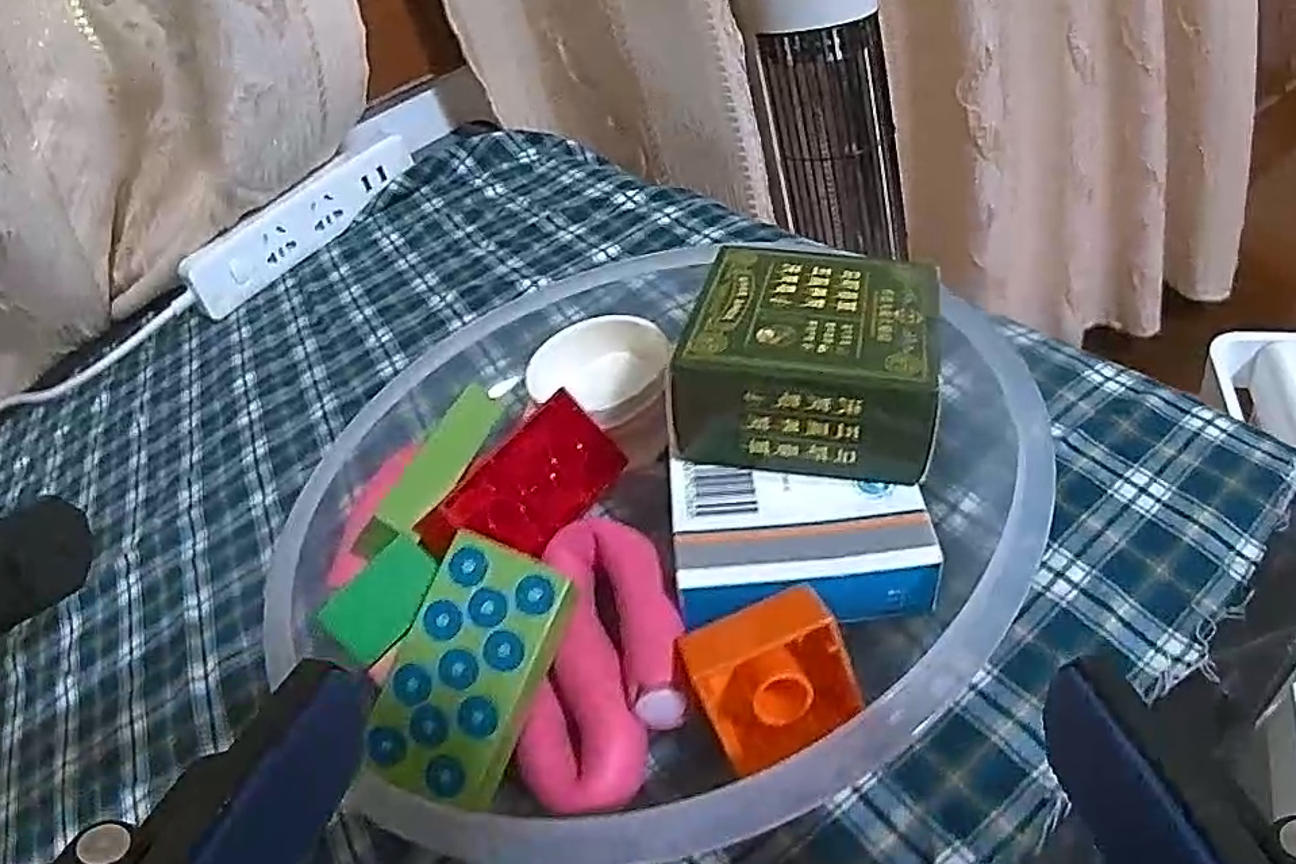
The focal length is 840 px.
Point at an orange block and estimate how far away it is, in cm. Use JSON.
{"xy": [772, 683], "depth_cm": 17.0}
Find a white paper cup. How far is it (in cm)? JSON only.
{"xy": [602, 364], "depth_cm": 28.3}
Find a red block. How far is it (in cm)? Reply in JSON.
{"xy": [534, 479], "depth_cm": 23.5}
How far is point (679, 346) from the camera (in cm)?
20.6
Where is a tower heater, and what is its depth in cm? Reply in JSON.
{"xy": [818, 66], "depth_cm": 62.7}
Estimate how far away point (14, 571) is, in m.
0.110
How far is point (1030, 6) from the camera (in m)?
0.872
